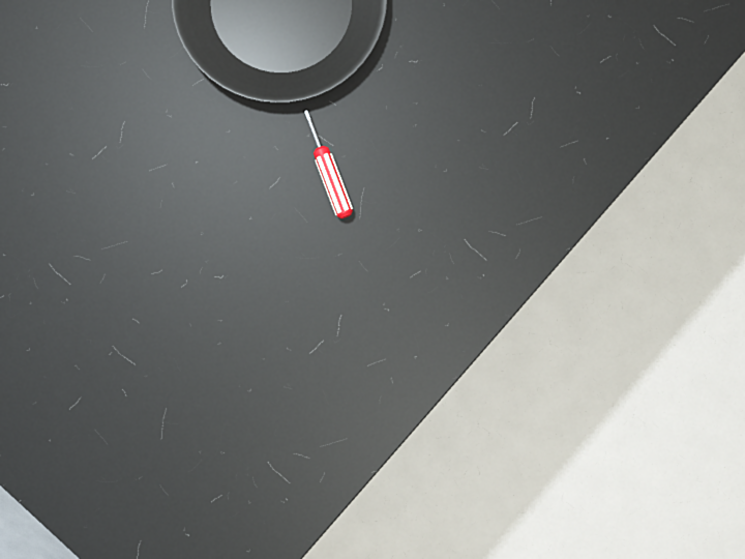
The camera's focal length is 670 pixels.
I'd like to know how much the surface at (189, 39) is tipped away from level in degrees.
around 24°
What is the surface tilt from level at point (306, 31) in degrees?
around 0°
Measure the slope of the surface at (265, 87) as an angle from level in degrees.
around 25°
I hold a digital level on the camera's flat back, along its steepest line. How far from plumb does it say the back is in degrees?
around 87°
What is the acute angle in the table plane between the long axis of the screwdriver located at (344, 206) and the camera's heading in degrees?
around 25°
